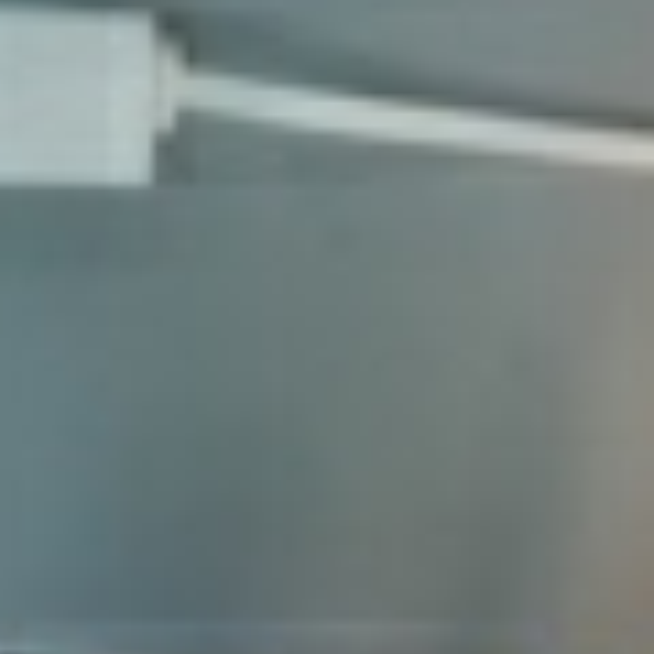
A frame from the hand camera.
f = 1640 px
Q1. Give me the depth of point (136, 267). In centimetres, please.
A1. I'd say 32.4cm.

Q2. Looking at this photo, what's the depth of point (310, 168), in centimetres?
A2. Estimated at 31.9cm.

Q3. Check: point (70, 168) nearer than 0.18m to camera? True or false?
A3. False.

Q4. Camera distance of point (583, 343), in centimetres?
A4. That's 33.5cm.

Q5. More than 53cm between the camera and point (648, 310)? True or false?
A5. False.

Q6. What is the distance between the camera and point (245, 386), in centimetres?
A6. That's 33.5cm.

